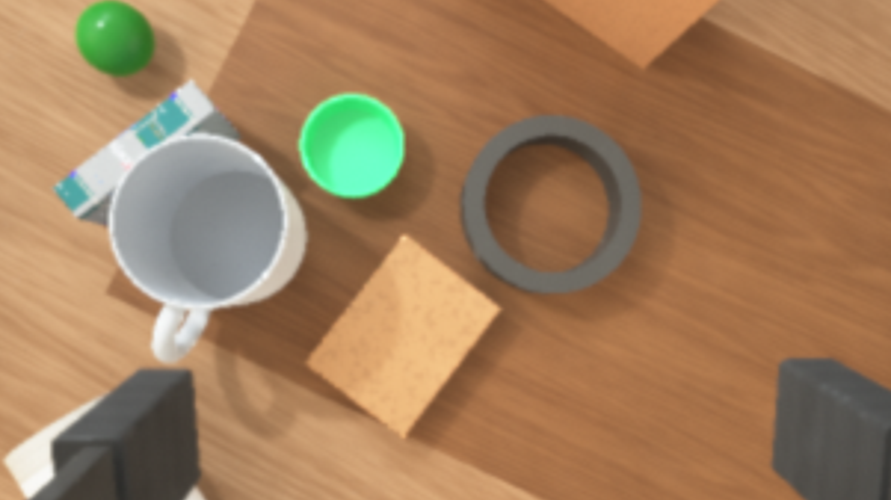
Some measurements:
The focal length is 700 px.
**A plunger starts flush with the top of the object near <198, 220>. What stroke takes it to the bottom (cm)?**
8 centimetres

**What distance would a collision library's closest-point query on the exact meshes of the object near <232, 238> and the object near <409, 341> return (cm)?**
4 centimetres

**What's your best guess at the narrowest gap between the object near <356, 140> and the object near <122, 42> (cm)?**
9 centimetres

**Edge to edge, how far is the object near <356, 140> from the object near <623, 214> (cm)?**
4 centimetres

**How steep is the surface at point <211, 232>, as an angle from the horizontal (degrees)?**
0°

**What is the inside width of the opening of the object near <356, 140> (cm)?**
5 centimetres

